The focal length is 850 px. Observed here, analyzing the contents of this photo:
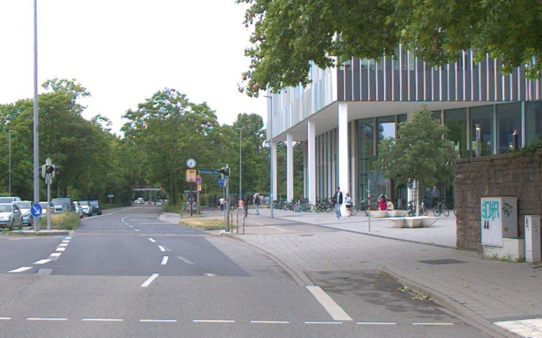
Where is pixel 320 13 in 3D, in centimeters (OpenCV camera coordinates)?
(102, -304, 1752)

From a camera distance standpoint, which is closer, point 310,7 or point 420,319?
point 420,319

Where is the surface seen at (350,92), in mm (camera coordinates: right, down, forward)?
(5827, -5400, 62881)

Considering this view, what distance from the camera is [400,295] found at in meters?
14.3

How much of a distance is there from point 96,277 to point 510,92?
52548 millimetres

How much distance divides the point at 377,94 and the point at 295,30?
153 feet

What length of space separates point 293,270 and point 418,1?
7.81 m

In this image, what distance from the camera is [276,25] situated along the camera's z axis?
1769 cm

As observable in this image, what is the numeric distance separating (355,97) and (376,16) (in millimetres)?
45599

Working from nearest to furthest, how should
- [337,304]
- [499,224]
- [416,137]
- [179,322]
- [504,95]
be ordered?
[179,322] → [337,304] → [499,224] → [416,137] → [504,95]

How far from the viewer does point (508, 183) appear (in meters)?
20.1

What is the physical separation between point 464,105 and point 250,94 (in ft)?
167

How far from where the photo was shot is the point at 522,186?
63.1ft

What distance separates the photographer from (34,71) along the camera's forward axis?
125 feet

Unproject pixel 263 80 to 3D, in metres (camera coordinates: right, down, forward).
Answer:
(-0.16, -1.81, 18.27)

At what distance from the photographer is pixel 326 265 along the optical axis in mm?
19616

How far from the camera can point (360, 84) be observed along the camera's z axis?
206 feet

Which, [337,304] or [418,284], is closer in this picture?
[337,304]

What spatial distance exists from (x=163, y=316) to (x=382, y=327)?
291cm

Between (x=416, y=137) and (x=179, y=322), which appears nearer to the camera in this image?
(x=179, y=322)

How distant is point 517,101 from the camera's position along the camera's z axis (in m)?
65.0

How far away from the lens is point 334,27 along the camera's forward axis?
65.1 ft

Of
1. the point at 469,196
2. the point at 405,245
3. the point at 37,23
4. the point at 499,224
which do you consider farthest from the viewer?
the point at 37,23
